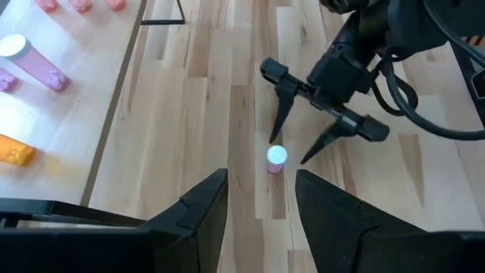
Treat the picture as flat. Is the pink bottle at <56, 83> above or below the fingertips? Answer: The pink bottle at <56, 83> appears above the fingertips in the picture.
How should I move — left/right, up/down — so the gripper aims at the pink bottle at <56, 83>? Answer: Shift it 0.318 m to the left and 0.004 m up.
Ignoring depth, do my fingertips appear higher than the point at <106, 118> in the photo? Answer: No.
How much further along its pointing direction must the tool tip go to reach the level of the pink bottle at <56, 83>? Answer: Looks like 0.306 m.
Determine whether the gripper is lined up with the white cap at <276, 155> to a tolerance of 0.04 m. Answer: No
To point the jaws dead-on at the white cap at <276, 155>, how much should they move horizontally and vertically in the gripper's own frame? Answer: The sideways and vertical offset from the gripper's axis to the white cap at <276, 155> is 0.033 m to the right and 0.076 m down.
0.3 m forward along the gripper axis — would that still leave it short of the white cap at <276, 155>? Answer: No
